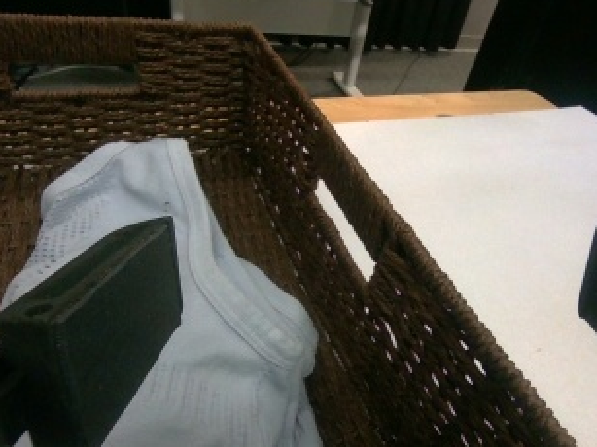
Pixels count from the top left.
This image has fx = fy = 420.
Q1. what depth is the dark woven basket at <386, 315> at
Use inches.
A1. 7.8

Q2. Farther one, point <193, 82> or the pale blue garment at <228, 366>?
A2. point <193, 82>

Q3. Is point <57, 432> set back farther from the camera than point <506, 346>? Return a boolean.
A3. false

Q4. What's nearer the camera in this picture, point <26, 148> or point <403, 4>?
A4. point <26, 148>

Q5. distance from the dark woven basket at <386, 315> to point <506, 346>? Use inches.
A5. 5.5

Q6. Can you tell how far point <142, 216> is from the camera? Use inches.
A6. 11.1

